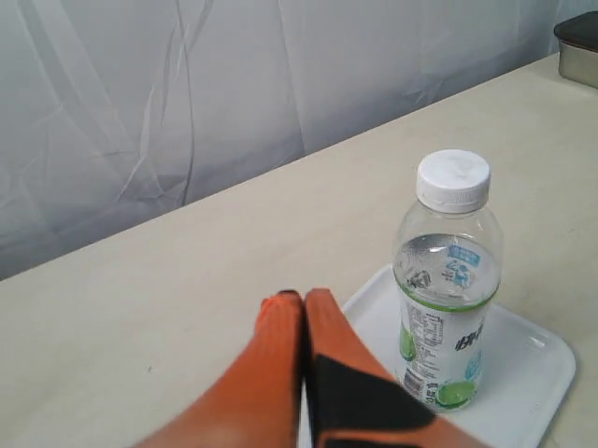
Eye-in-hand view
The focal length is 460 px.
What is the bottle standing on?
The bottle is standing on a white tray.
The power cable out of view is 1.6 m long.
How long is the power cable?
1.6 m long
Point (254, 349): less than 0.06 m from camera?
No
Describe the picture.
A clear bottle with a white cap stands on a white tray on a pale tabletop, with an orange-red and black gripper in front and a whitish sheet behind.
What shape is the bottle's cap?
The cap is a short, round cylinder.
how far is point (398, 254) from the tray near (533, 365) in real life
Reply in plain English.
The estimated distance from point (398, 254) to the tray near (533, 365) is 0.197 m.
